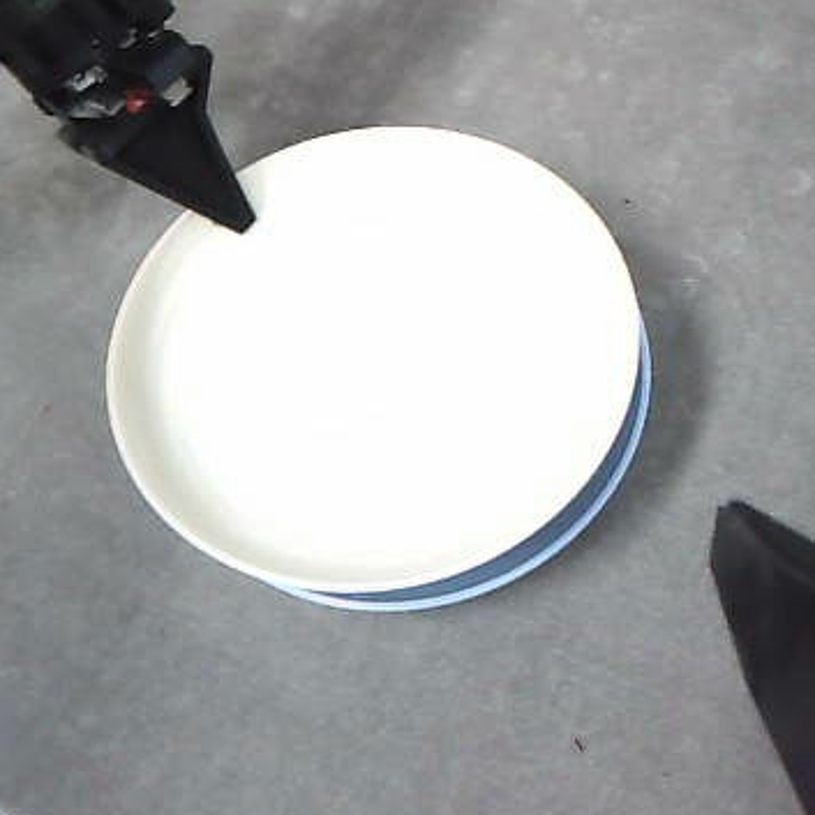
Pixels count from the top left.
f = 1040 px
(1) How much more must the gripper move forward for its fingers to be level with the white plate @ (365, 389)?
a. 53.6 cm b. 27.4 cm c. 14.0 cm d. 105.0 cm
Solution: b.
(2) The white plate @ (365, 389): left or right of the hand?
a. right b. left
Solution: a.
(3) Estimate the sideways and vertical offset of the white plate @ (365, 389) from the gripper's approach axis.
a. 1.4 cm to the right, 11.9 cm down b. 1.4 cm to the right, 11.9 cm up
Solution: a.
